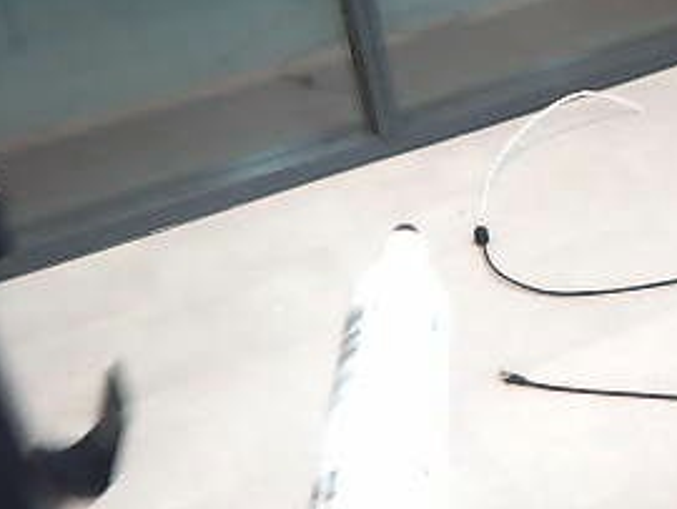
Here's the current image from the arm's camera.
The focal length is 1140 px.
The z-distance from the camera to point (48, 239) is 2.3 metres.
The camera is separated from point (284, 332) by 1.9 metres.
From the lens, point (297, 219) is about 2.3 metres away.
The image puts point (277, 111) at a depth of 2.3 metres.
